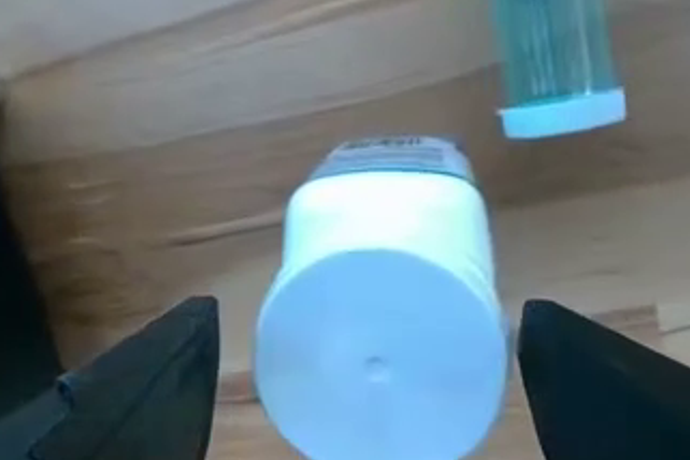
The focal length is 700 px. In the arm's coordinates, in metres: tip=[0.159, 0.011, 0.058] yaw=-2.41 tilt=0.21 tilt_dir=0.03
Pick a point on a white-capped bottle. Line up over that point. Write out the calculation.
White-capped bottle: pixel (381, 336)
Where the gripper would land: (384, 333)
Gap right in the picture ≈ 0.000 m
Gap up in the picture ≈ 0.005 m
Picture right, in the arm's axes = (cos(yaw), sin(yaw)) = (cos(-2.41), sin(-2.41)) = (-0.744, -0.668)
Picture up, in the arm's axes = (-sin(yaw), cos(yaw)) = (0.668, -0.744)
Move = gap right × picture right + gap up × picture up = 0.000 × (-0.744, -0.668) + 0.005 × (0.668, -0.744) = (0.003, -0.004) m
New position = tip + move = (0.159, 0.011) + (0.003, -0.004) = (0.162, 0.007) m
Distance to move = √(0.003² + (-0.004)²) = 0.005 m
Lined up to begin with (within 0.02 m)? 0.005 < 0.02, so yes
